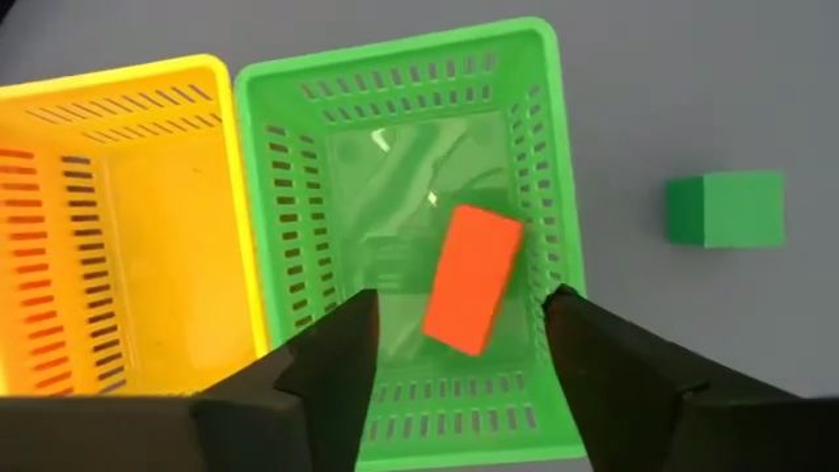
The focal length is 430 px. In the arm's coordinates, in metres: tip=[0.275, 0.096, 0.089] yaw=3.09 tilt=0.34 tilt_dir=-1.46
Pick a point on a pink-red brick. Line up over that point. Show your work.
Pink-red brick: at (473, 277)
Spot straight below the gripper: (456, 280)
Gap right in the image: about 0.007 m
Gap up in the image: about 0.001 m
Image right, in the arm's axes = (cos(yaw), sin(yaw)) = (cos(3.09), sin(3.09)) = (-0.999, 0.052)
Image up, in the arm's axes = (-sin(yaw), cos(yaw)) = (-0.052, -0.999)
Move = gap right * image right + gap up * image up = 0.007 * (-0.999, 0.052) + 0.001 * (-0.052, -0.999) = (-0.007, -0.001) m
New position = tip + move = (0.275, 0.096) + (-0.007, -0.001) = (0.268, 0.095) m
Distance to move = sqrt((-0.007)^2 + (-0.001)^2) = 0.007 m
Lined up before the move (within 0.02 m)? 0.007 < 0.02, so yes
